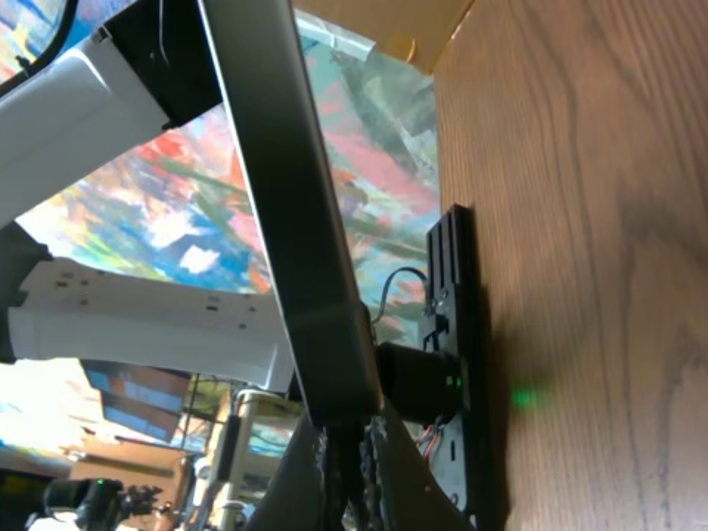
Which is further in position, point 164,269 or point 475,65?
point 164,269

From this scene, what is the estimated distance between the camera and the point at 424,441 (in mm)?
421

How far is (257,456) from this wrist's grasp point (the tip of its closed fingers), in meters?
1.58

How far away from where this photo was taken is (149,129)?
0.25 metres

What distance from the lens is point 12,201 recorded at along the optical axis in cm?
26.5

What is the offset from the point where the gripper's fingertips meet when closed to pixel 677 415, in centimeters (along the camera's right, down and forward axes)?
(17.2, 4.3, 15.8)

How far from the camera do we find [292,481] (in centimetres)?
6.7

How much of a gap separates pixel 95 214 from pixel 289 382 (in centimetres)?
108.3

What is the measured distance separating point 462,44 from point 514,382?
0.51 meters

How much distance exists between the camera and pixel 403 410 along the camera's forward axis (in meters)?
0.40

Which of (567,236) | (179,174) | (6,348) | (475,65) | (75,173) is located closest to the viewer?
(75,173)

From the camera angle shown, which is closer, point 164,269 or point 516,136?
point 516,136

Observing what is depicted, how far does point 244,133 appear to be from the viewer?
0.239 ft

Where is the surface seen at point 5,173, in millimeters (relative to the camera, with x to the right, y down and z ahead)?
(-193, -51, 256)

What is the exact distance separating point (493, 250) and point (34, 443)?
3.92 metres

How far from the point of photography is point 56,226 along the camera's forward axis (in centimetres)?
126.5

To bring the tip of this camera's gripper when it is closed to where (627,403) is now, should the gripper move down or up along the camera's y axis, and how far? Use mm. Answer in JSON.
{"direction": "down", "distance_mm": 46}

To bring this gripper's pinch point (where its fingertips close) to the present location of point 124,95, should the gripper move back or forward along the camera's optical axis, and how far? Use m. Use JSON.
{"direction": "forward", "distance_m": 0.143}

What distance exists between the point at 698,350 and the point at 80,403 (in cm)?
286.0

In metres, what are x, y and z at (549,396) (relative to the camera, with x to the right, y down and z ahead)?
(0.138, 0.093, 0.344)

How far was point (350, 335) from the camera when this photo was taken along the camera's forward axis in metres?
0.08

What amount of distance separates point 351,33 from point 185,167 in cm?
50.1

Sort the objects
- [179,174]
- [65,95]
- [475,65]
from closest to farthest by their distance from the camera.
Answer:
[65,95] < [475,65] < [179,174]

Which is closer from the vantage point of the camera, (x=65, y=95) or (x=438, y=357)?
(x=65, y=95)

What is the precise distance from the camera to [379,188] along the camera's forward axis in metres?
1.06

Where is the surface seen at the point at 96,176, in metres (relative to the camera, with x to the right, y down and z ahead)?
(-0.605, -0.210, 1.096)

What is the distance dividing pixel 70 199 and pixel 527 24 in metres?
1.11
